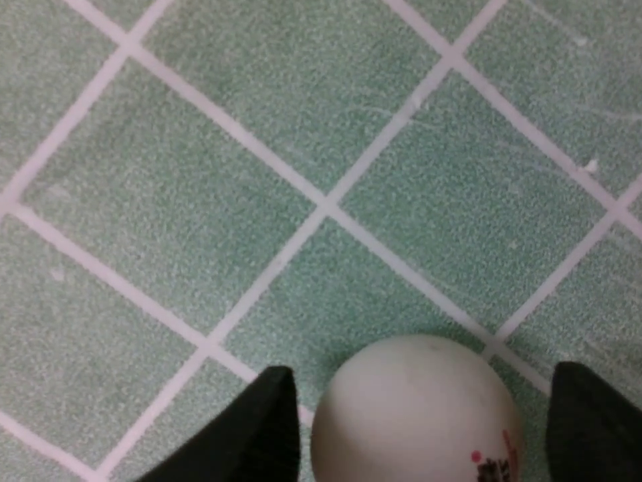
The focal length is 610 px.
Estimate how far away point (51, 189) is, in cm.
12.3
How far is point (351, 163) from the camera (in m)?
0.127
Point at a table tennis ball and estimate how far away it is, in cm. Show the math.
Position in the image: (416, 416)
Opposite edges: (317, 408), (516, 408)
Apparent size = 516 − 317 = 199 px
Real size ≈ 3.7 cm
Distance = focal length × real size ÷ apparent size = 610 × 3.7 ÷ 199 = 11.3 cm
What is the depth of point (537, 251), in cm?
13.5
